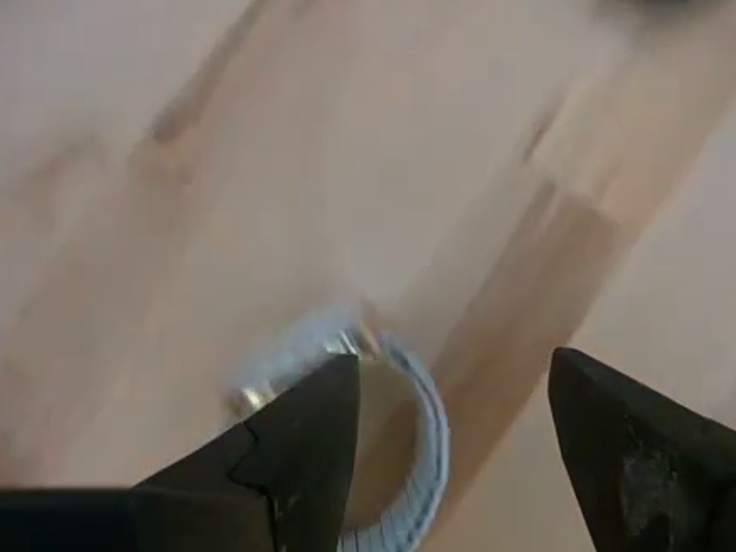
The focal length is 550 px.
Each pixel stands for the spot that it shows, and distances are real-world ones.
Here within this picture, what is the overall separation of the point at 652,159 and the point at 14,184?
18.3 cm

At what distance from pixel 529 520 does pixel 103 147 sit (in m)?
0.158

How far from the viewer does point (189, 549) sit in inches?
1.61

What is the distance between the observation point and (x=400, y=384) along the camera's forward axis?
14.8 centimetres

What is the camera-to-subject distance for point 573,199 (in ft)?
0.487

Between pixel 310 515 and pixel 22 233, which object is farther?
pixel 22 233

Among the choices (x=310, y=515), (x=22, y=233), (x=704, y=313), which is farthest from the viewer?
(x=22, y=233)

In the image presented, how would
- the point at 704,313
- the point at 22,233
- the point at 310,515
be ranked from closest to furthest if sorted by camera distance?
the point at 310,515 → the point at 704,313 → the point at 22,233

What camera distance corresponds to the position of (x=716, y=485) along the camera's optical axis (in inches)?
2.18

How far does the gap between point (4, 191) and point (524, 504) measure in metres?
0.171

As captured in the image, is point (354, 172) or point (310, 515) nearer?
point (310, 515)

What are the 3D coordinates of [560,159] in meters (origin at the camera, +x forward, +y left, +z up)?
(0.150, -0.054, 0.033)

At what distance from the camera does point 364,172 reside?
0.509 ft

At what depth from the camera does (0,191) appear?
0.165 metres

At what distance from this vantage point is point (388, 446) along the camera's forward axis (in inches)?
5.76

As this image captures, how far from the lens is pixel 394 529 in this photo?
143 millimetres

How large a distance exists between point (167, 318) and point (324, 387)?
85mm

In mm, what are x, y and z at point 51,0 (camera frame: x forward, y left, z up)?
(170, 94, 83)

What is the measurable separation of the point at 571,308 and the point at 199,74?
0.126 m

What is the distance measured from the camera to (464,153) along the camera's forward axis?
6.02 inches

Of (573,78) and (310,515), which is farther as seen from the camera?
(573,78)

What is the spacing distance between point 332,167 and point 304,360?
0.180 ft

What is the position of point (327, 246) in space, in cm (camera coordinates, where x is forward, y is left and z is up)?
(15.4, 1.1, 0.8)
